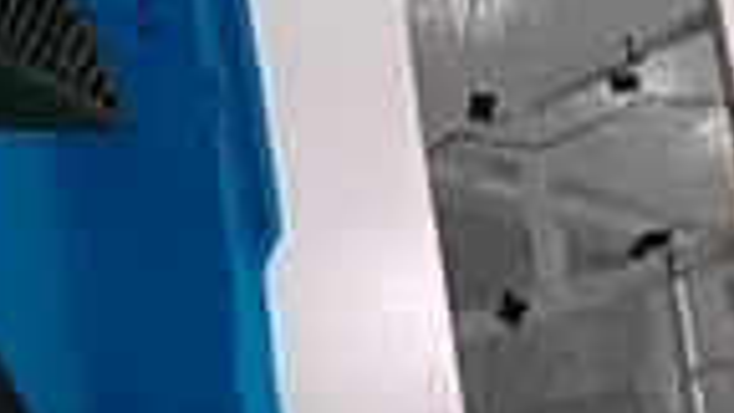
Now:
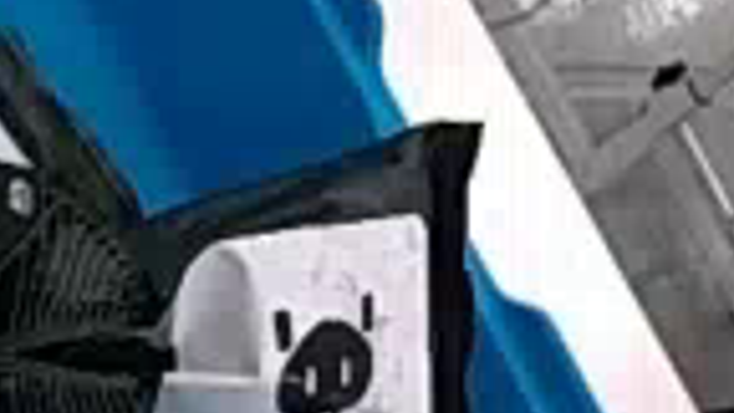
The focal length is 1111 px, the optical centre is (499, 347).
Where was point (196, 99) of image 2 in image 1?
[108, 238]
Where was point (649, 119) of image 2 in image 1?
[624, 274]
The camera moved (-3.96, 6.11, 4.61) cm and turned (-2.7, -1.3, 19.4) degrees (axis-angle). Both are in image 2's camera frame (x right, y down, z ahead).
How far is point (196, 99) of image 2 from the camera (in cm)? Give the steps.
Match in image 1: (108, 238)
Lens distortion: small
With the camera's turn undone = (108, 238) rotated by (2.7, 1.3, -19.4) degrees = (112, 318)
Disparity in y = 318 - 99 = 219 px
Pixels from centre = 318 - 347 = -29 px
Depth = (focal length * move down - pixels from centre * move ahead) / disparity = (1111 * 6.11 - (-29) * 4.61) / 219 = (6788.21 - (-133.69)) / 219 = 6921.9 / 219 = 31.6 cm
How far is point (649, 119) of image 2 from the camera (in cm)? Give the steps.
Match in image 1: (624, 274)
Lens distortion: small
With the camera's turn undone = (624, 274) rotated by (2.7, 1.3, -19.4) degrees = (609, 180)
Disparity in y = 180 - 119 = 61 px
Pixels from centre = 180 - 347 = -167 px
Depth = (focal length * move down - pixels from centre * move ahead) / disparity = (1111 * 6.11 - (-167) * 4.61) / 61 = (6788.21 - (-769.87)) / 61 = 7558.08 / 61 = 123.9 cm
